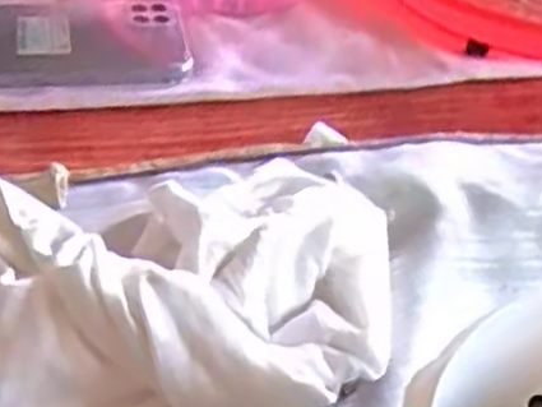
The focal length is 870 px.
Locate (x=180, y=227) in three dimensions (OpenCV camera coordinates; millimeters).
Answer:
(-42, 11, 402)

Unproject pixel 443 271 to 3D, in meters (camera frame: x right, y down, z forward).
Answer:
(0.078, 0.031, 0.399)

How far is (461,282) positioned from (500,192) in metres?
0.055

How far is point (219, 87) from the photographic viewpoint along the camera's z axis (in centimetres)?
51.2

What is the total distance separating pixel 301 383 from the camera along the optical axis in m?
0.299

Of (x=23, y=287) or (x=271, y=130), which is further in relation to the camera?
(x=271, y=130)

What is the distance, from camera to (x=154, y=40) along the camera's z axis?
54.9cm

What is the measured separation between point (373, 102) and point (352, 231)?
196 mm

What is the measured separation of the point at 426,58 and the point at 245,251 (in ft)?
0.901

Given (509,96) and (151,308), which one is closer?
(151,308)

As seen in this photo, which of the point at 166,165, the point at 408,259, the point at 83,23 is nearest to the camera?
the point at 408,259

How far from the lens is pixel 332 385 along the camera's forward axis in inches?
12.65

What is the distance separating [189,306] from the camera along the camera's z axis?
299 mm

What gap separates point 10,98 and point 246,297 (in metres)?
0.256

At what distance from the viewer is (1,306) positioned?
0.312 meters

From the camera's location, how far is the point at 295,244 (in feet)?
1.081

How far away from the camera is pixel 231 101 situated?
51.1cm

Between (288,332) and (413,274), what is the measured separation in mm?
94

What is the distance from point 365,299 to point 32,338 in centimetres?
12.6

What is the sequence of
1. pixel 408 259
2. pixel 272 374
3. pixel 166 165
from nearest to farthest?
pixel 272 374
pixel 408 259
pixel 166 165

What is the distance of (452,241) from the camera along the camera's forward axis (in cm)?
40.7

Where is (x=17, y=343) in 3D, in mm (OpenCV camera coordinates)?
(-91, 50, 303)

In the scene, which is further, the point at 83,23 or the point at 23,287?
the point at 83,23
